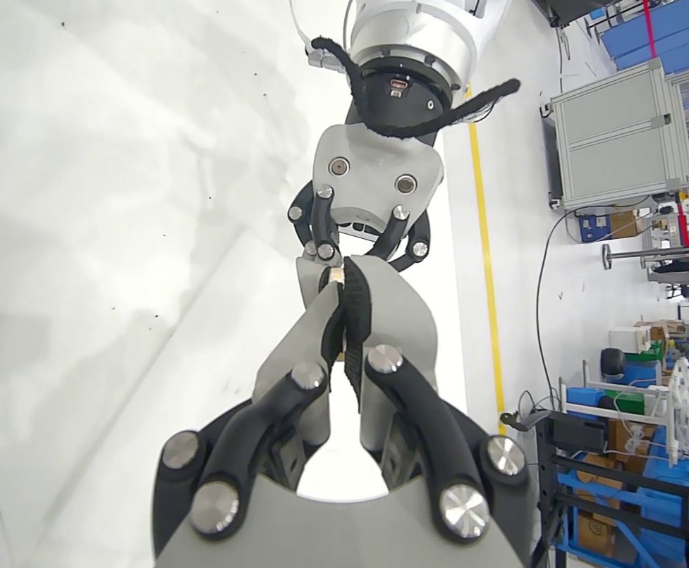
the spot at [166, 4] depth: 305 mm
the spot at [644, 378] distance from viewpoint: 3534 mm
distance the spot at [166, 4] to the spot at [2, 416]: 397 mm
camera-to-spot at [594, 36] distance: 4774 mm
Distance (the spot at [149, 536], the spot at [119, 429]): 102 mm
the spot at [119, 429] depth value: 268 mm
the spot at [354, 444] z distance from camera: 430 mm
